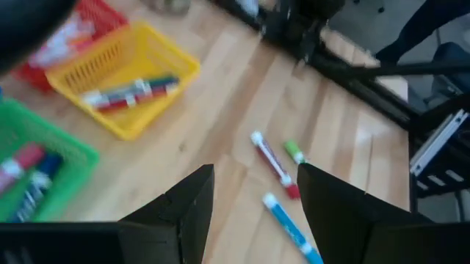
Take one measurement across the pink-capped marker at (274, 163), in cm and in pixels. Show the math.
Actual span: about 12.2 cm
Edges: (253, 132), (297, 198)
Apparent span = sqrt((297 - 253)^2 + (198 - 132)^2) = 79 px
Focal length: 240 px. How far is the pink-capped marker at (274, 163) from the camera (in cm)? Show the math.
Distance = focal length * actual span / apparent span = 240 * 12.2 / 79 = 37.1 cm
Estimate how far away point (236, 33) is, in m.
0.494
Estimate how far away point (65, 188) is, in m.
0.266
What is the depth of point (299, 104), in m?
0.466
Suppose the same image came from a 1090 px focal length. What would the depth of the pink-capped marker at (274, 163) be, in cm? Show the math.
Distance = focal length * actual span / apparent span = 1090 * 12.2 / 79 = 168.3 cm
